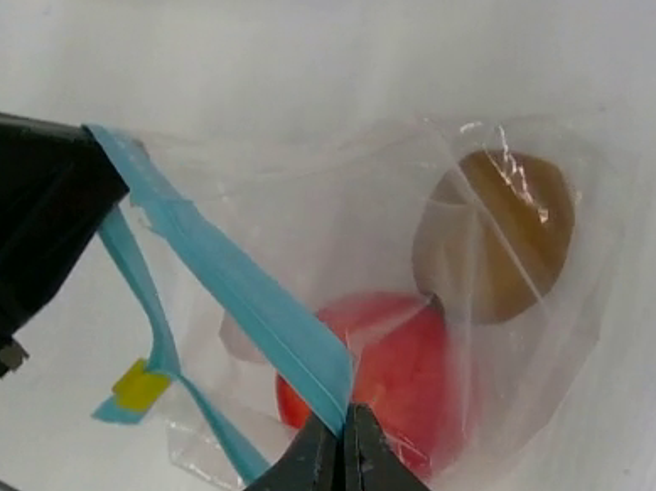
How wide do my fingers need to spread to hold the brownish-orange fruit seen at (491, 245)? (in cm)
6.7 centimetres
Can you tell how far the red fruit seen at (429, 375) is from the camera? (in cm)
27.8 centimetres
